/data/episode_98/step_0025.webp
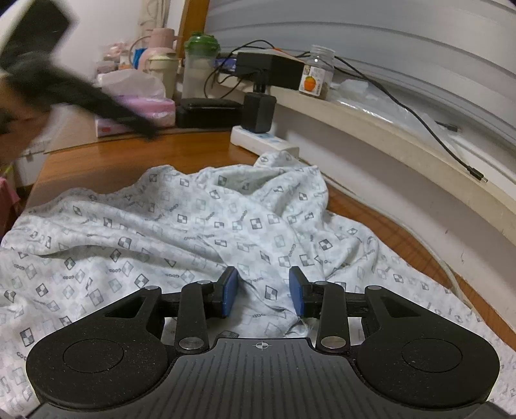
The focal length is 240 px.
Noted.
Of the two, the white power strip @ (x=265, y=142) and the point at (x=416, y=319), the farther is the white power strip @ (x=265, y=142).
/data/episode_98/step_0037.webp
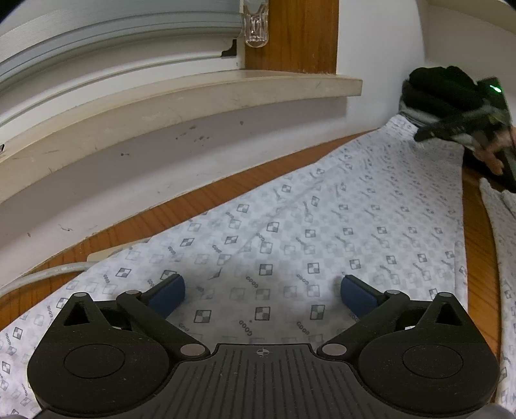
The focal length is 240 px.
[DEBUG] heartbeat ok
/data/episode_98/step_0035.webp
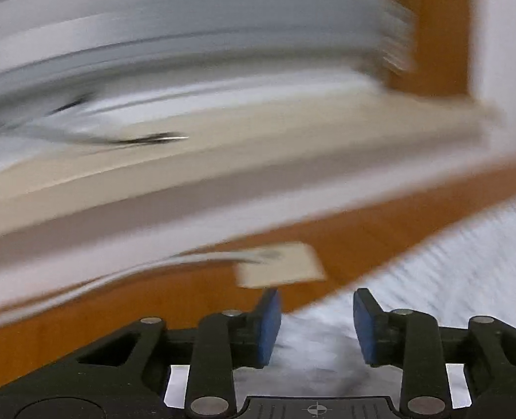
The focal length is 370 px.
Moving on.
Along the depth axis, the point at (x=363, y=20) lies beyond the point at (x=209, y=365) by 13.5 inches.
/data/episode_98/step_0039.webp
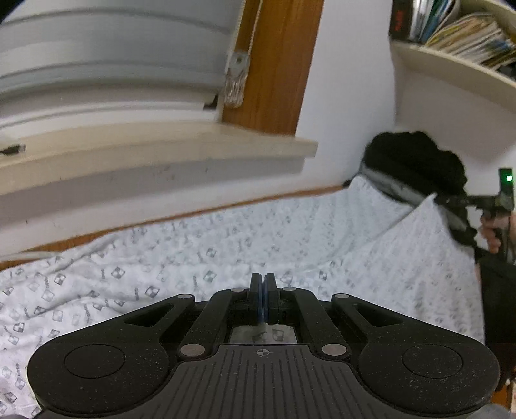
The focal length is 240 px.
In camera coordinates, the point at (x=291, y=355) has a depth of 2.3 inches.
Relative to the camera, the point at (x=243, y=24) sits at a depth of 11.6 inches.
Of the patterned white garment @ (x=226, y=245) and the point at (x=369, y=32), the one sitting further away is the point at (x=369, y=32).
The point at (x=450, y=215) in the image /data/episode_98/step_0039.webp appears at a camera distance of 18.3 inches.
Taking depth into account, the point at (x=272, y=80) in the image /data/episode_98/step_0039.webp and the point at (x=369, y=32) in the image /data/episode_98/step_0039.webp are 14.1 inches apart.
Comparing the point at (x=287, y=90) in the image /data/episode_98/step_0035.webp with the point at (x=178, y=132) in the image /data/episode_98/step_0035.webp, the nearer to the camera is the point at (x=178, y=132) in the image /data/episode_98/step_0035.webp.
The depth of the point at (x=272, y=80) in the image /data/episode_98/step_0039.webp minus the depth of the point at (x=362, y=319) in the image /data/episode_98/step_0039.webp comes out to 9.5 inches.
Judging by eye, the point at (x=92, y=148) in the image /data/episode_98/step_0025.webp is 12.4 inches from the camera.
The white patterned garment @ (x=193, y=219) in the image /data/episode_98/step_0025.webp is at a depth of 8.0 inches.
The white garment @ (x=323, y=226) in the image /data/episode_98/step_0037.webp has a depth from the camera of 7.8 inches.
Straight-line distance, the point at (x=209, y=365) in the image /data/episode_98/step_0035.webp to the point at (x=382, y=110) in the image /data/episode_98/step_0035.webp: 13.9 inches.
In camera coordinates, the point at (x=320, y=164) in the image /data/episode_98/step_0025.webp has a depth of 15.1 inches.
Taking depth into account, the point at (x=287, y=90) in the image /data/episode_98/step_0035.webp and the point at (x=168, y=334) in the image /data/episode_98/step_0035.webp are 15.4 inches apart.
